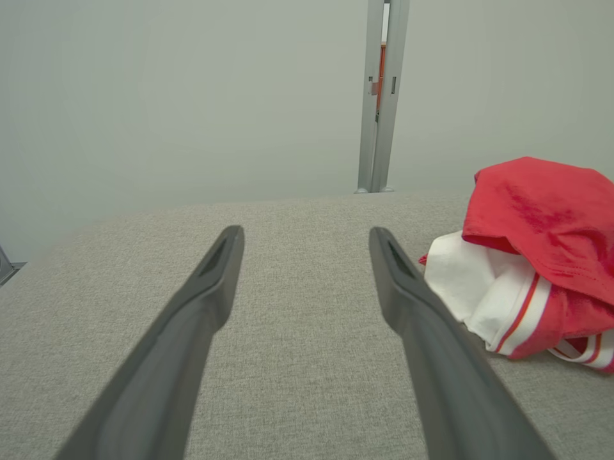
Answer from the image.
Between the spot at pixel (x=163, y=152) and the crumpled red garment @ (x=558, y=236), which is at greater depth? Reply in plain English.
=> The spot at pixel (x=163, y=152), I'd say.
the depth at the spot at pixel (x=371, y=163)? Reply in plain English.
=> 76.0cm, roughly.
Between the spot at pixel (x=315, y=297) and the spot at pixel (x=335, y=91), which is nearer the lens? Reply in plain English.
=> The spot at pixel (x=315, y=297) is closer to the camera.
Could you estimate how far the spot at pixel (x=300, y=436) is from the camera? Reply in plain English.
=> Looks like 19.2cm.
For this image, determine the depth of the spot at pixel (x=363, y=154). Reply in plain English.
=> The camera is 74.5cm from the spot at pixel (x=363, y=154).
The spot at pixel (x=26, y=55) is how far from the camera? Reply in plain English.
=> Roughly 57.1cm from the viewpoint.
how far apart the crumpled red garment @ (x=558, y=236) and the spot at pixel (x=26, y=55)
Reply in plain English.
=> My estimate is 89.2cm.
